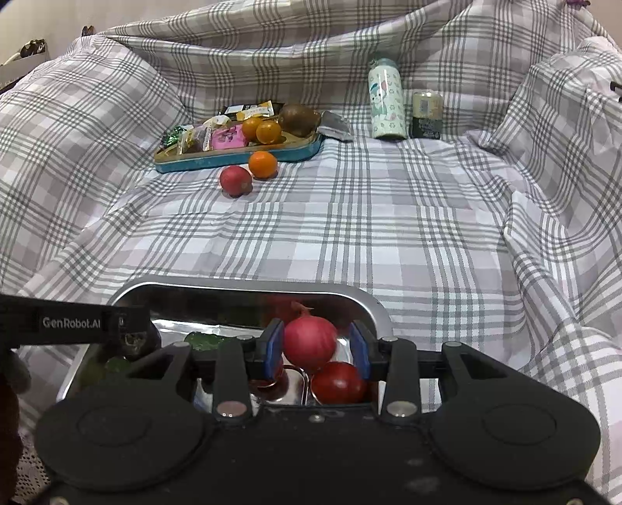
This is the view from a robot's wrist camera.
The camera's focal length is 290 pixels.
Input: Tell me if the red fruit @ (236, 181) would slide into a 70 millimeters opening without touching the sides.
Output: yep
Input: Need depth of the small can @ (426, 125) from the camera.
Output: Close to 459 millimeters.
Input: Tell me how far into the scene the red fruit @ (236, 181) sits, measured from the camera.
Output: The camera is 345 millimeters from the red fruit @ (236, 181).
